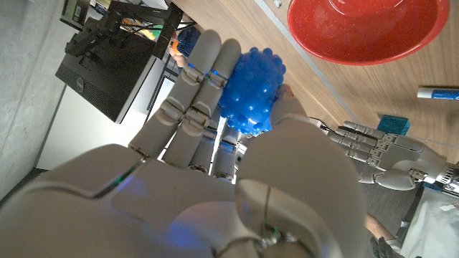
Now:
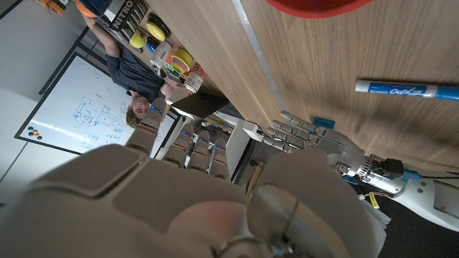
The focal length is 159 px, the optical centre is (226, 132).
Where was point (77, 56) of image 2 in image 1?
[165, 78]
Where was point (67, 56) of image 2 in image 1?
[160, 79]
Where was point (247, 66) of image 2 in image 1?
[307, 79]
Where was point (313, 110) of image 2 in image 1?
[379, 109]
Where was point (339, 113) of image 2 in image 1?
[410, 112]
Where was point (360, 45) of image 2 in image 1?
[412, 65]
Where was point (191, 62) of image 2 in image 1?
hidden
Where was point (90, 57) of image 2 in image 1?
[171, 76]
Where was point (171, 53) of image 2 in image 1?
hidden
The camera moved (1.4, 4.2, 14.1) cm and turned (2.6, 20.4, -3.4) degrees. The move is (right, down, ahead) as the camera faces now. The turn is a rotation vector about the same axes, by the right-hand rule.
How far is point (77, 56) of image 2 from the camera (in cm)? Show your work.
Same point in image 1: (165, 78)
Lens distortion: small, but non-square pixels can throw off triangulation
Depth by eye ~ 135.1 cm
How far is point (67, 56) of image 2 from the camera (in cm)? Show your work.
Same point in image 1: (160, 79)
Lens distortion: small, but non-square pixels can throw off triangulation
Depth by eye ~ 131.8 cm
